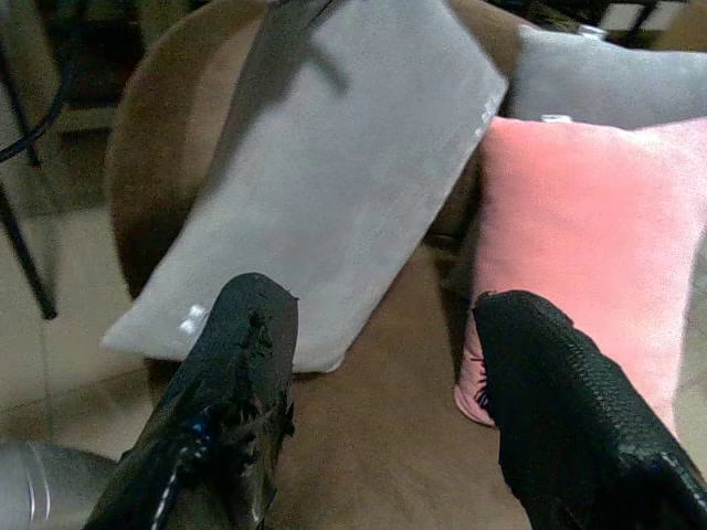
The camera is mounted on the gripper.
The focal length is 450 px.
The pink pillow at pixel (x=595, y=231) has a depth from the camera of 503 millimeters.
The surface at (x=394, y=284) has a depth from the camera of 699 millimeters.
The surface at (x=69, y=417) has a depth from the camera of 867 millimeters.
